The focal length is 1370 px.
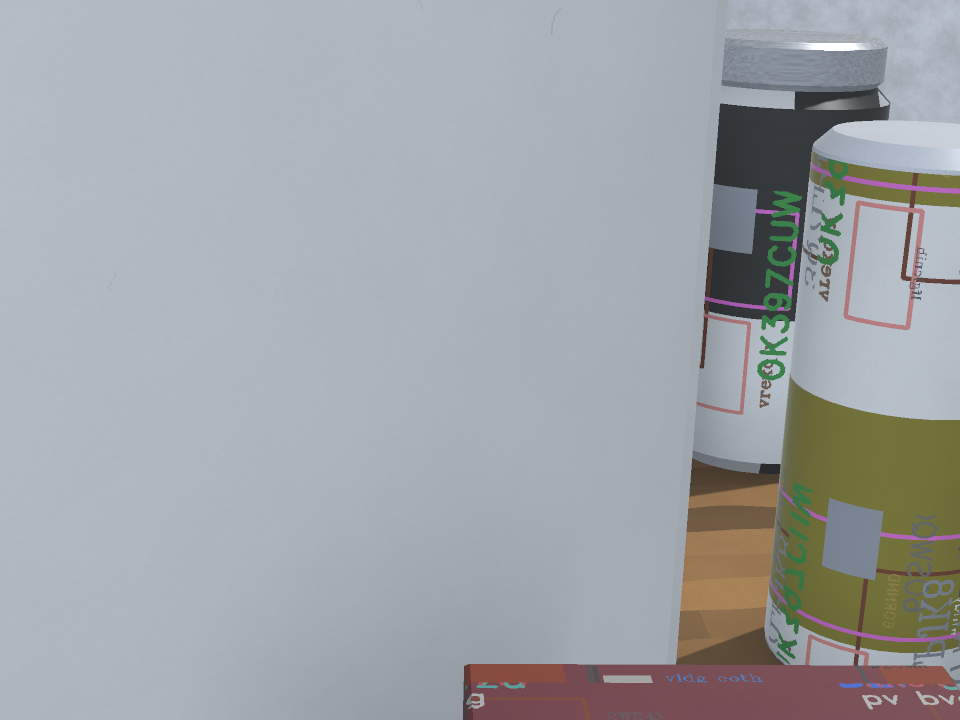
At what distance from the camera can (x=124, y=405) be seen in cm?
17.5

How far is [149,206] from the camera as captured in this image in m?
0.171

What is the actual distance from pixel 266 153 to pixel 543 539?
8.8 cm

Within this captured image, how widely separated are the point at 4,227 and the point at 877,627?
0.761 ft

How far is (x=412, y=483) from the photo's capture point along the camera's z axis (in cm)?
21.1

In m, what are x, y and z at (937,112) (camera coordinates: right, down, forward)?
(0.949, -0.513, 2.847)

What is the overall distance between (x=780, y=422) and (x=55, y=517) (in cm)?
32.4

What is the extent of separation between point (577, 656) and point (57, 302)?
0.122 metres

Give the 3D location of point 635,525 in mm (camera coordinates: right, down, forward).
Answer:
(28, 30, 249)

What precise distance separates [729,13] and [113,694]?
2973 millimetres

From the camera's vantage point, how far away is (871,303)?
302 millimetres

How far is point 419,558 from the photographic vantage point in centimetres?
21.6

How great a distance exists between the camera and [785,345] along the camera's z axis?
45.0 cm

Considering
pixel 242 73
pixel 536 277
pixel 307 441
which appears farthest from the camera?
pixel 536 277

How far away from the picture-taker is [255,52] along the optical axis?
0.175 metres

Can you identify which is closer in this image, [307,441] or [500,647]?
[307,441]

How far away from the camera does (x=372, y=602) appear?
0.695 feet

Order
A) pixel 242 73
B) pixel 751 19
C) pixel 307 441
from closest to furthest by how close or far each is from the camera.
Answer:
pixel 242 73
pixel 307 441
pixel 751 19

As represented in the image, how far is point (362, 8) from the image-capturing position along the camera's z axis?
0.603 feet

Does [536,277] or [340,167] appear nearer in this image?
[340,167]

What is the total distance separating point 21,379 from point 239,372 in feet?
0.099

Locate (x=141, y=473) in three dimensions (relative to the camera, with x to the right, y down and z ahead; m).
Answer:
(-0.044, 0.015, 0.179)
